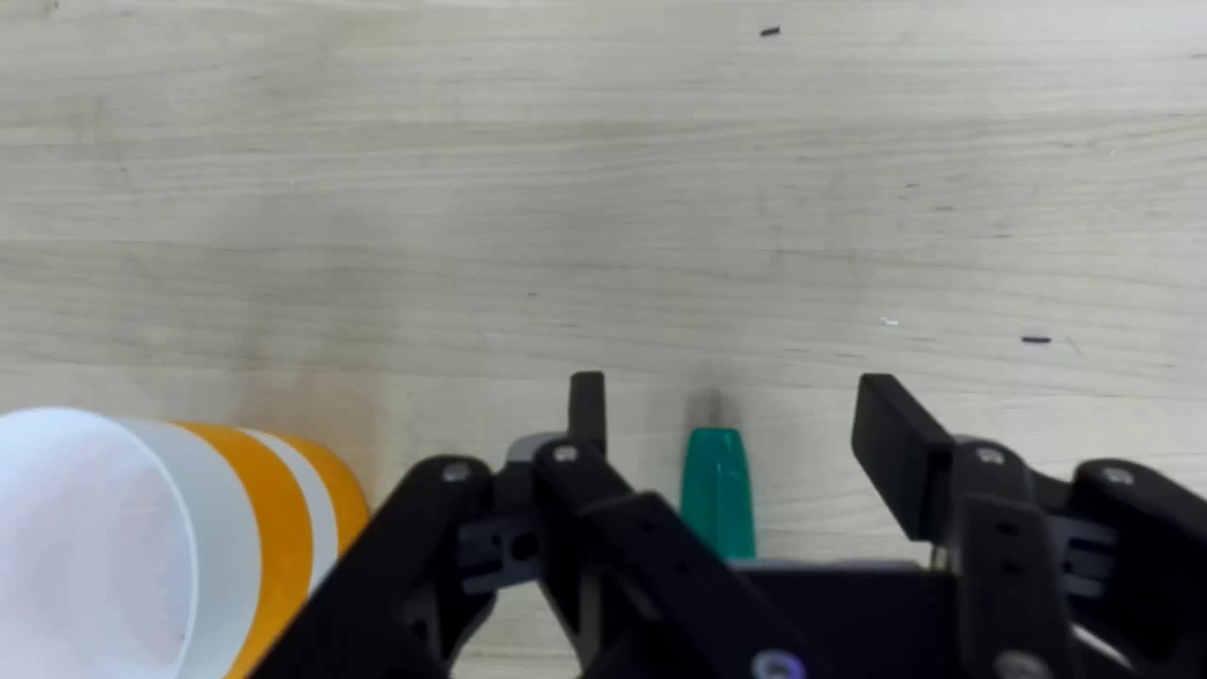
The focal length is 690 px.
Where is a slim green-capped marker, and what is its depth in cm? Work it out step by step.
Pixel: (719, 495)
Edge pixels: (681, 495), (750, 491)
Apparent size = √((750 − 681)² + (495 − 491)²) = 69 px
Physical size ≈ 2.0 cm
Depth = focal length × physical size ÷ apparent size = 690 × 2.0 ÷ 69 = 20.0 cm
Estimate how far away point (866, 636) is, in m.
0.084
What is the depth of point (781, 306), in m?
0.215
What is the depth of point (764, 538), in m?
0.205
